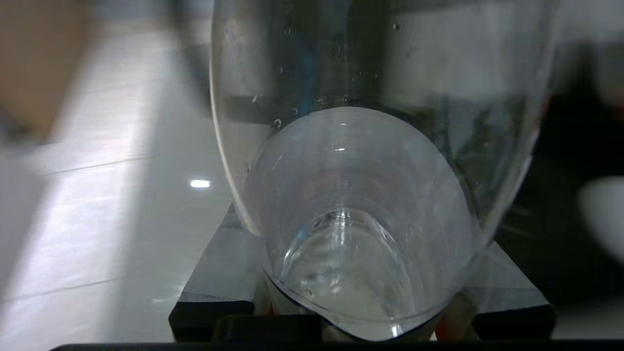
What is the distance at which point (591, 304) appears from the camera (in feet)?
0.89
